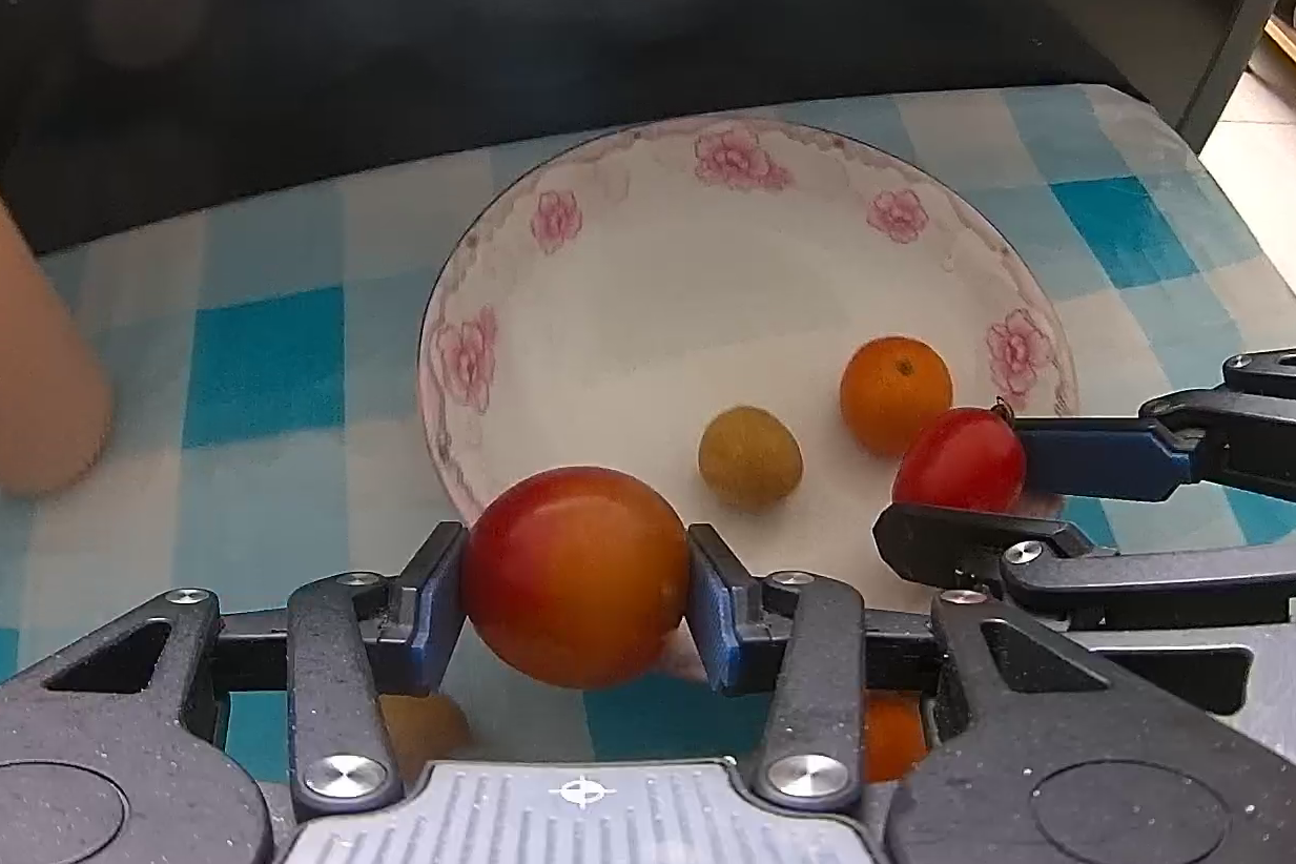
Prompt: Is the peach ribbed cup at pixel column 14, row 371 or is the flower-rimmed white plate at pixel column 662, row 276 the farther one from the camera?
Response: the flower-rimmed white plate

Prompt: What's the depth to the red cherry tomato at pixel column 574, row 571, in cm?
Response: ~12.3 centimeters

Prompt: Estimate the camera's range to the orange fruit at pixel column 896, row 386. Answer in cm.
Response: ~20.0 centimeters

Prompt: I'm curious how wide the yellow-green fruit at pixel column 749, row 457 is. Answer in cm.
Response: ~2.7 centimeters

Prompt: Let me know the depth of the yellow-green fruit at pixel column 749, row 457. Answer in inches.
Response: ~7.6 inches

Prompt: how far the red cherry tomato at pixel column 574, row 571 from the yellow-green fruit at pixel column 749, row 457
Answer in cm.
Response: ~8.2 centimeters

